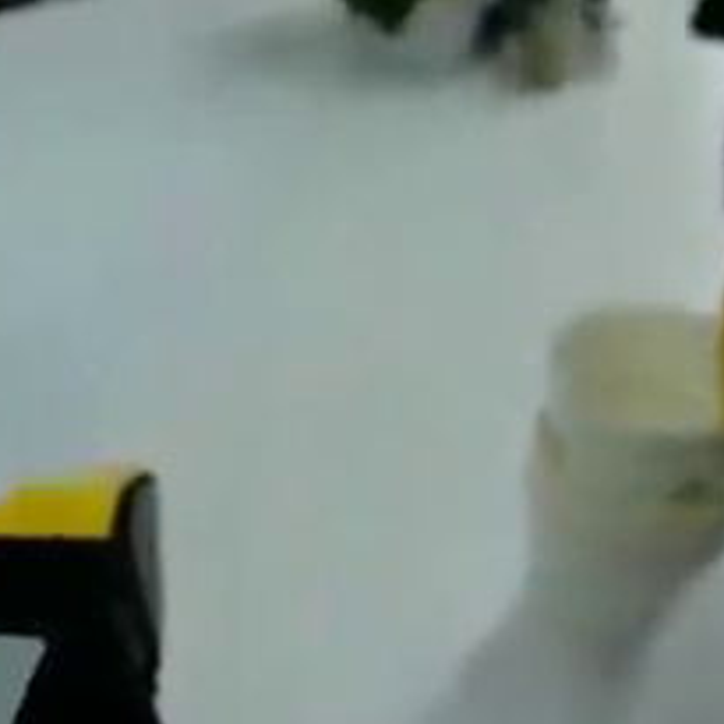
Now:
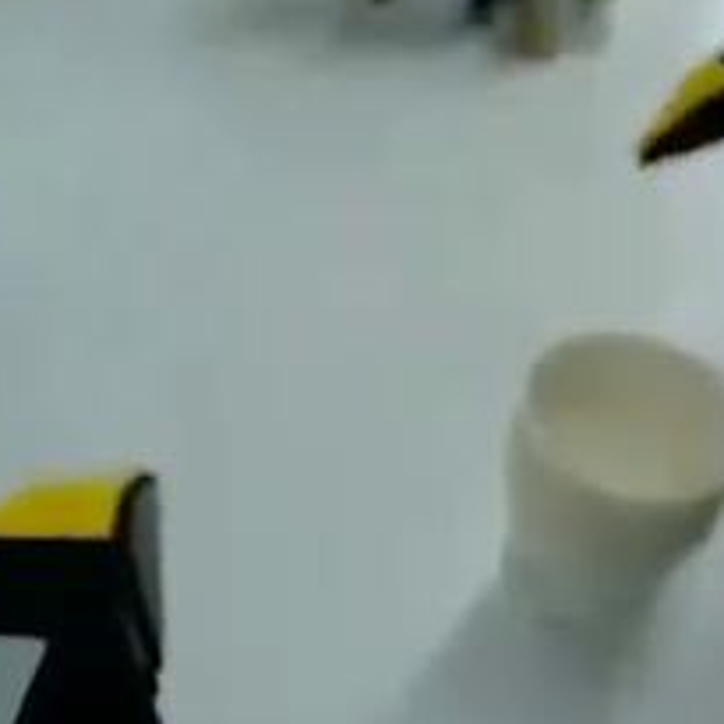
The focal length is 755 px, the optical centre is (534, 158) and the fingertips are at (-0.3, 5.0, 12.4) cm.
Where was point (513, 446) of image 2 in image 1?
[532, 459]
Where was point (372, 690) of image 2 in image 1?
[388, 707]
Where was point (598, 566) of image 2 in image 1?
[618, 576]
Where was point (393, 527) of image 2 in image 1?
[410, 546]
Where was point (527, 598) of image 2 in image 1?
[547, 614]
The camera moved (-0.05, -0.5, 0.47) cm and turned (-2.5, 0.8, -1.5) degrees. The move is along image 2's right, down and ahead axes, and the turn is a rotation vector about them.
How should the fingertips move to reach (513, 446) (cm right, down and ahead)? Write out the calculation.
Same point in image 1: (532, 459)
Lens distortion: too large to triangulate
Estimated depth ≈ 21.9 cm
Right of the camera ≈ -0.6 cm
Down from the camera ≈ 8.8 cm
From the fingertips = (right, down, depth) − fingertips = (-0.6, 8.8, 21.9) − (-0.3, 5.0, 12.4) = (-0.3, 3.8, 9.5) cm
Between the fingers? no
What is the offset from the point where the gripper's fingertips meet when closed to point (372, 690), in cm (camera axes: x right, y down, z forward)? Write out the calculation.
Same point in image 1: (388, 707)
Lens distortion: too large to triangulate
Estimated depth ≈ 21.5 cm
Right of the camera ≈ -5.8 cm
Down from the camera ≈ 18.9 cm
From the fingertips = (right, down, depth) − fingertips = (-5.8, 18.9, 21.5) − (-0.3, 5.0, 12.4) = (-5.5, 13.9, 9.1) cm
Between the fingers? no
